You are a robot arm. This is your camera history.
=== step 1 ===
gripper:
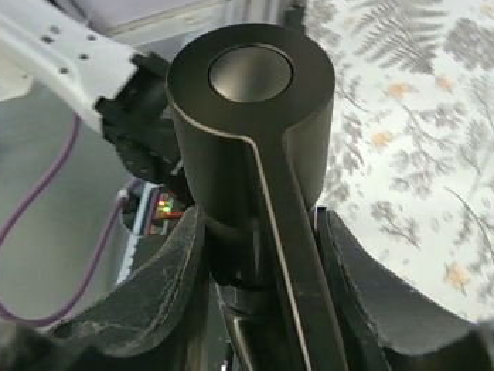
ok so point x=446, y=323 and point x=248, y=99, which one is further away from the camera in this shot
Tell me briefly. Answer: Point x=248, y=99 is further.
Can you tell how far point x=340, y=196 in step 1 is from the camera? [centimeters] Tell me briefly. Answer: Around 47.4 centimetres.
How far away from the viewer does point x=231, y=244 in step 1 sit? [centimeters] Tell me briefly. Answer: Roughly 11.2 centimetres from the viewpoint.
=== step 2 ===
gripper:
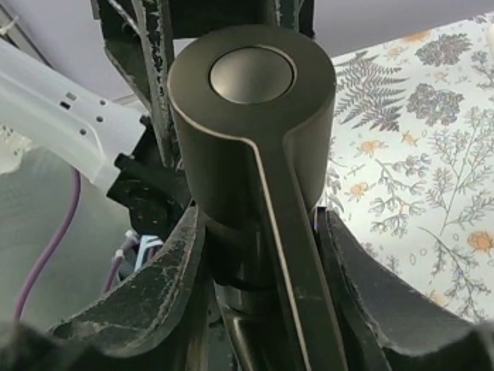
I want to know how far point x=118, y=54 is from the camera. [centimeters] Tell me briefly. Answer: Depth: 19.6 centimetres.
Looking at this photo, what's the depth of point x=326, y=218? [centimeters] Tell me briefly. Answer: 13.4 centimetres from the camera.
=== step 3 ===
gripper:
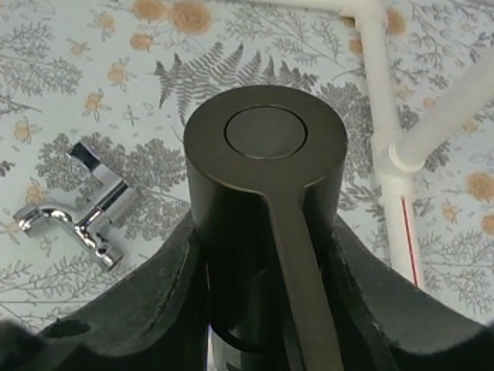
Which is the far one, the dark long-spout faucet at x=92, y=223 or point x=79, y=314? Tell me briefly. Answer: Probably the dark long-spout faucet at x=92, y=223.
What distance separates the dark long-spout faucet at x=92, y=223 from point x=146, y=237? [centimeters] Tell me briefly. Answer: Somewhere around 4.5 centimetres.
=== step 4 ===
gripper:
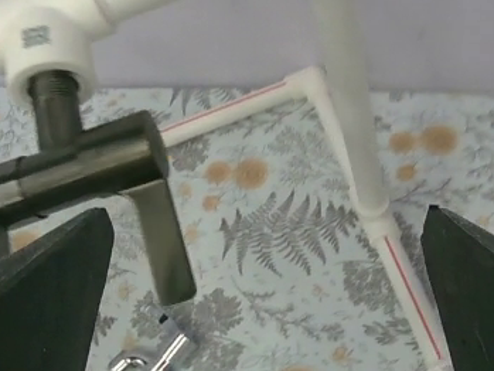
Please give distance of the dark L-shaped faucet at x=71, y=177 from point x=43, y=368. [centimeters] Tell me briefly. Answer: Around 12.1 centimetres, point to point.
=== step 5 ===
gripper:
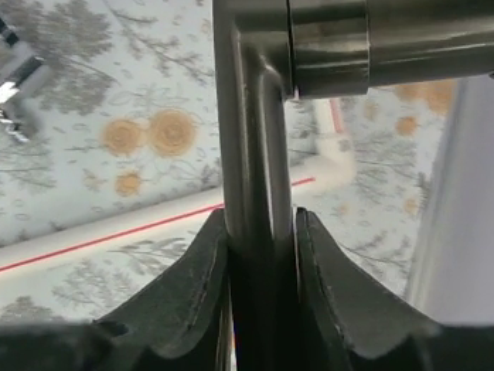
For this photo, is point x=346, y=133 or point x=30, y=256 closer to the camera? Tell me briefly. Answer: Point x=30, y=256, by the look of it.
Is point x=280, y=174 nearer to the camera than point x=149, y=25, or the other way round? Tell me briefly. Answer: The nearer one is point x=280, y=174.
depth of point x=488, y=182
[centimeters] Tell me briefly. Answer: About 57.1 centimetres from the camera.
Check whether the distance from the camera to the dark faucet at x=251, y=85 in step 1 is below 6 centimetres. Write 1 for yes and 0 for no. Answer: 0
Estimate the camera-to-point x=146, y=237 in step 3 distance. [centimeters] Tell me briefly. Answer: 44.9 centimetres, roughly.
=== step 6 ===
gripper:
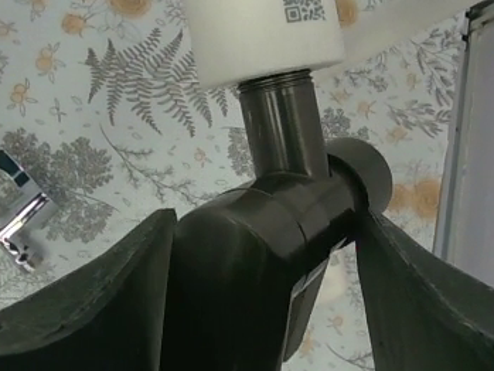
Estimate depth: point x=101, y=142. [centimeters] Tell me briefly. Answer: Roughly 49.2 centimetres from the viewpoint.
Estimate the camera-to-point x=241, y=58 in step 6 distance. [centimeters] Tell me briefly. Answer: The depth is 12.3 centimetres.
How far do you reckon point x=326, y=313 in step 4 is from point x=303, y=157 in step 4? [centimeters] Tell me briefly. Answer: ~18.1 centimetres
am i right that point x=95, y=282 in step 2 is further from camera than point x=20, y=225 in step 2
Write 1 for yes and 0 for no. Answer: 0
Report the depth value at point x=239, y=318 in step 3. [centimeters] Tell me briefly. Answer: Roughly 11.8 centimetres from the viewpoint.
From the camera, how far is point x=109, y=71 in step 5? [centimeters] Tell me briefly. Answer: Its depth is about 44.4 centimetres.
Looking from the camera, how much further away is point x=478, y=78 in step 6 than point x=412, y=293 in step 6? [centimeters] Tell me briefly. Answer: It's 53.6 centimetres deeper.
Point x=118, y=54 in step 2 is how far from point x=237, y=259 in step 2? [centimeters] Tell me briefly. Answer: My estimate is 11.3 centimetres.
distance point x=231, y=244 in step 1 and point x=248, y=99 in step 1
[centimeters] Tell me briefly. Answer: approx 3.1 centimetres
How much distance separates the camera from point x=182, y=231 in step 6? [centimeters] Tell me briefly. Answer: Point x=182, y=231 in step 6 sits about 12.8 centimetres away.
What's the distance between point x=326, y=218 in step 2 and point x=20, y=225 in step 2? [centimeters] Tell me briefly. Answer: Estimated: 69.0 centimetres.
